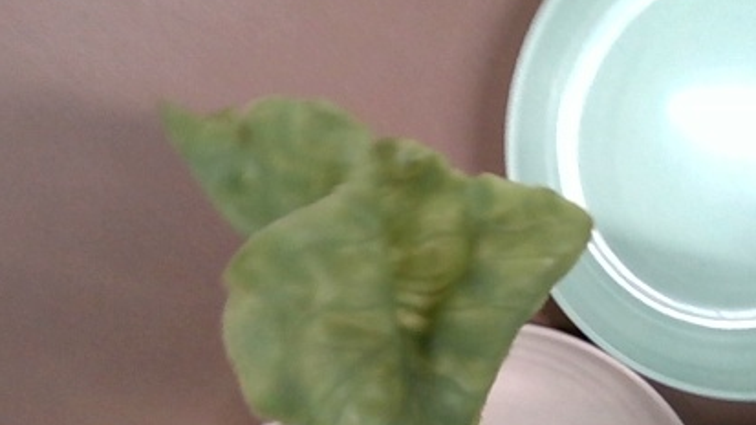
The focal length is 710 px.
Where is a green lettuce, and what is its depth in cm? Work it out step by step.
Location: (385, 281)
Opposite edges: (254, 410), (395, 139)
Apparent size = sqrt((395 - 254)^2 + (410 - 139)^2) = 305 px
Physical size: about 6.1 cm
Depth = focal length * physical size / apparent size = 710 * 6.1 / 305 = 14.2 cm
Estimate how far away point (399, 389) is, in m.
0.134
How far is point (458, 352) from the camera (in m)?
0.141
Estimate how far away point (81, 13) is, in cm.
26.9
